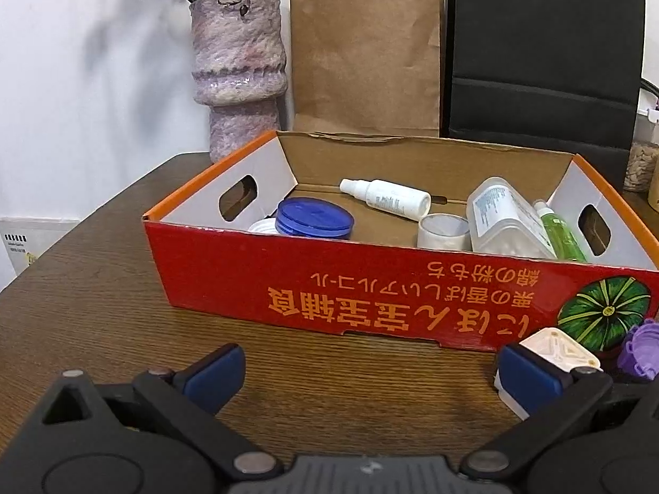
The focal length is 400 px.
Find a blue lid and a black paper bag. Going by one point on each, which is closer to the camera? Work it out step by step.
Blue lid: pixel (314, 218), depth ≈ 32.7 cm
Black paper bag: pixel (544, 63), depth ≈ 41.0 cm
Comparison: 32.7 < 41.0
Closer: blue lid
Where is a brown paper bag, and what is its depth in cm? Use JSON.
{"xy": [367, 53], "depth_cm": 47.2}
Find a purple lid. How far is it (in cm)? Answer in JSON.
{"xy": [658, 357], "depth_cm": 18.2}
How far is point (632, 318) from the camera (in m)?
0.196
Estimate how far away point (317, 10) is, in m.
0.464
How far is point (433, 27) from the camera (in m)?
0.454
